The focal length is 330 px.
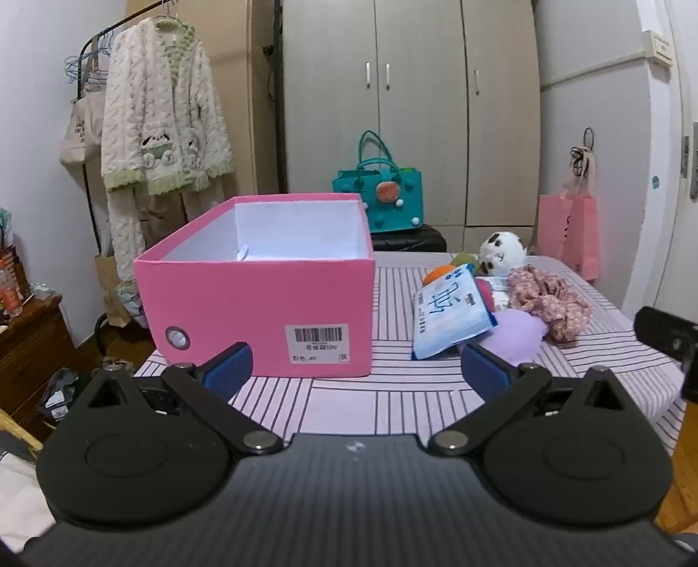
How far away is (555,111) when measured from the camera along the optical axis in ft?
3.395

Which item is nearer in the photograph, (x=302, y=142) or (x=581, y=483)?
(x=581, y=483)

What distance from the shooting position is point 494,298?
1.206 ft

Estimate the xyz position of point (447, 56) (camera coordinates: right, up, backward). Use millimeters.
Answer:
(371, 829, -1027)

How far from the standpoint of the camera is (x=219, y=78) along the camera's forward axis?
1.121 meters

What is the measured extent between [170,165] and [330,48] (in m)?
0.715

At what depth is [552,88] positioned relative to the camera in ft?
3.356

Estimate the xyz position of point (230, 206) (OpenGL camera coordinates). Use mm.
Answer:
(-189, 100, -480)

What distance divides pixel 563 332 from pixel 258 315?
0.295 m

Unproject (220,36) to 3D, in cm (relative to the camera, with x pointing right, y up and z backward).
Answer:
(-55.8, 99.6, -104.6)

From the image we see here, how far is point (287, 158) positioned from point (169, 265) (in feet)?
3.422

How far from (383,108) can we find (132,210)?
0.948 m

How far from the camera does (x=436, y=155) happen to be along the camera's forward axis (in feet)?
3.877

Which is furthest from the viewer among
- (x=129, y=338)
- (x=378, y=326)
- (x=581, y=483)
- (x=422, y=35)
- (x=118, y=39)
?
(x=129, y=338)

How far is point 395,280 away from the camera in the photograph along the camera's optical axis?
1.533ft

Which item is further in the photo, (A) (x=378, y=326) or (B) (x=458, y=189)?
(B) (x=458, y=189)

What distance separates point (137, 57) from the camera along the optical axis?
2.249ft

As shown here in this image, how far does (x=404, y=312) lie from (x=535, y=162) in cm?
119.2

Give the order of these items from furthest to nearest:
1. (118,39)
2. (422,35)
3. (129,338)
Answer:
(129,338), (422,35), (118,39)

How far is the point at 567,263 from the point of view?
922 millimetres

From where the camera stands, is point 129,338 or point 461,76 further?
point 129,338

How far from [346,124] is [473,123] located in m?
0.501

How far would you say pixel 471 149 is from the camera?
1171 millimetres
